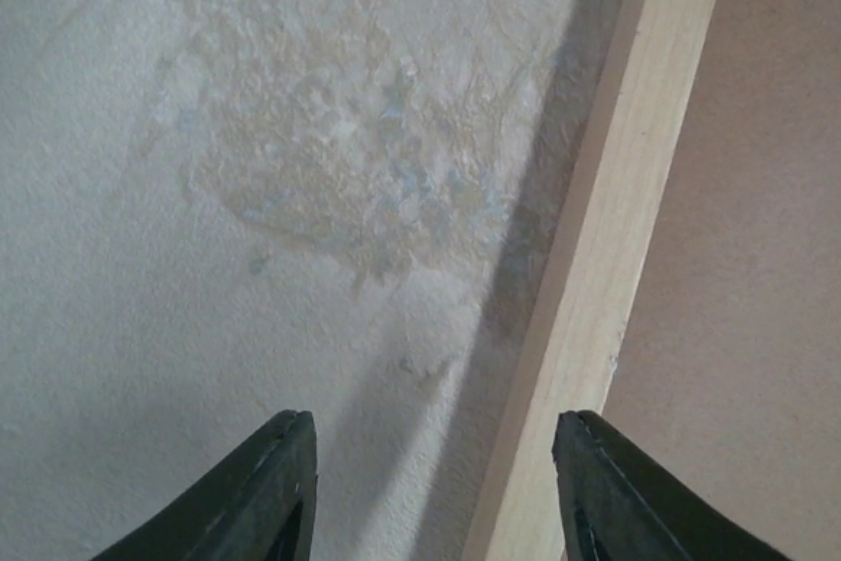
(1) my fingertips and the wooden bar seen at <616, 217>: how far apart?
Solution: around 6 cm
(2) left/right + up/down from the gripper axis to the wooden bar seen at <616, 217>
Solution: 4 cm to the right and 3 cm up
